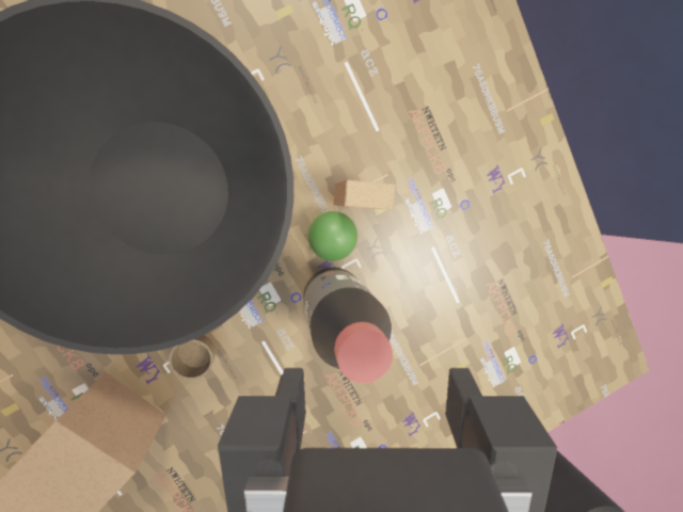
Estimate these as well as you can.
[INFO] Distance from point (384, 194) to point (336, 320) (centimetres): 10
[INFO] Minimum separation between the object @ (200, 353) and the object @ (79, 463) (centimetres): 4
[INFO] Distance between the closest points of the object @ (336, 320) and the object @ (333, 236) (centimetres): 1
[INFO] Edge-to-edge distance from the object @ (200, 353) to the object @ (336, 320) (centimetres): 8
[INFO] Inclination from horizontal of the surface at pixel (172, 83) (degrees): 53
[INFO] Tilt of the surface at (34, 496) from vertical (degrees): 90
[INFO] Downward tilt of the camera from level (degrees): 78
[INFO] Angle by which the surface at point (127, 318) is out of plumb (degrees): 24
